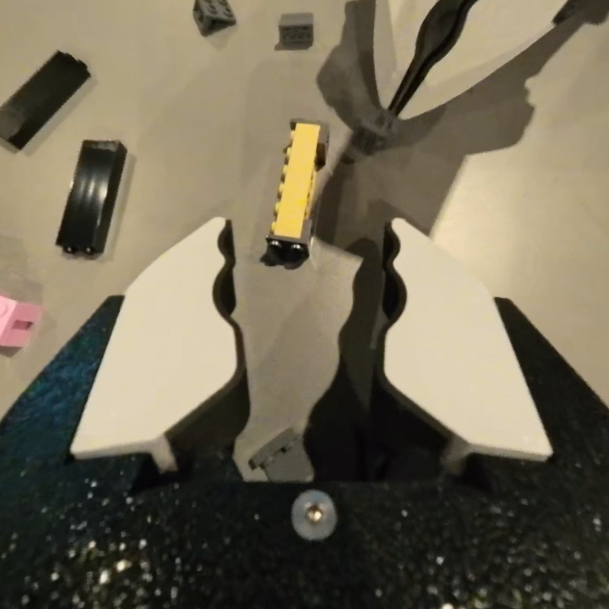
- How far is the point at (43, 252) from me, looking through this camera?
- Maybe 0.160 meters.
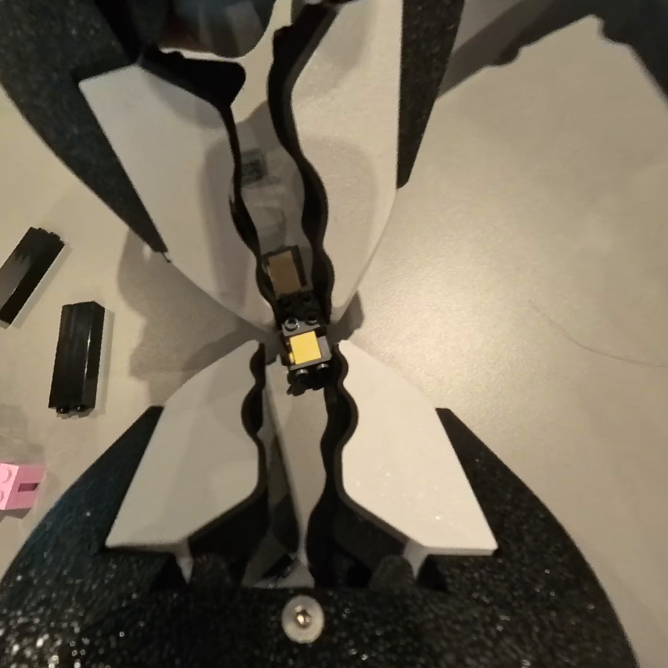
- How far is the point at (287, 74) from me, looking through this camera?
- Maybe 0.083 meters.
